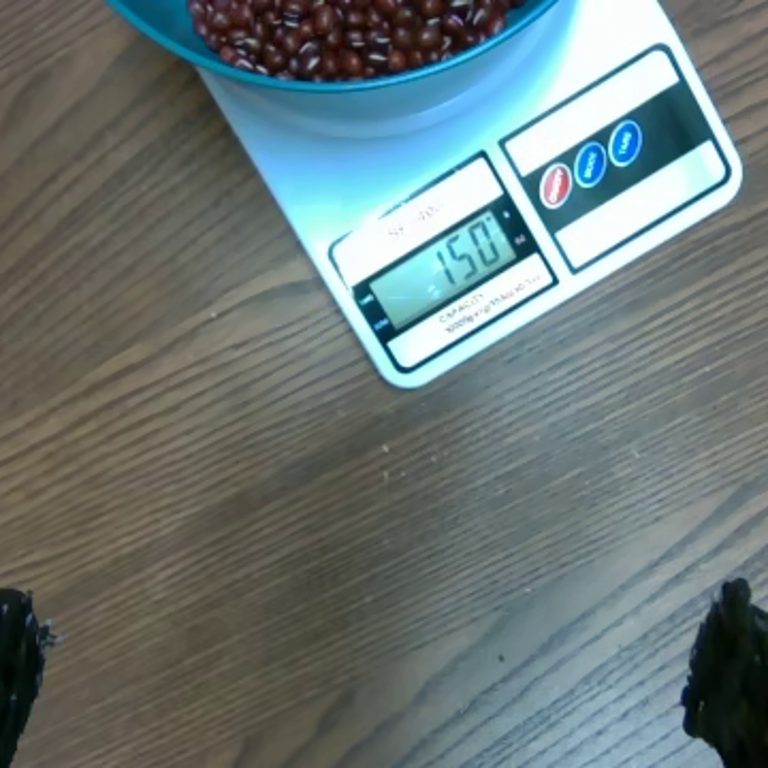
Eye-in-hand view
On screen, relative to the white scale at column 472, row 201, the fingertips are lower.
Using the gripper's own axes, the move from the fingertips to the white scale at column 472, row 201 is 3 cm to the right, 2 cm up and 18 cm forward.
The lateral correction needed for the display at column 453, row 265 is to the right.
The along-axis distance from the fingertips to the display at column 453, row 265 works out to 18 cm.
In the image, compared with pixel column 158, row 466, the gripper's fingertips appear lower.
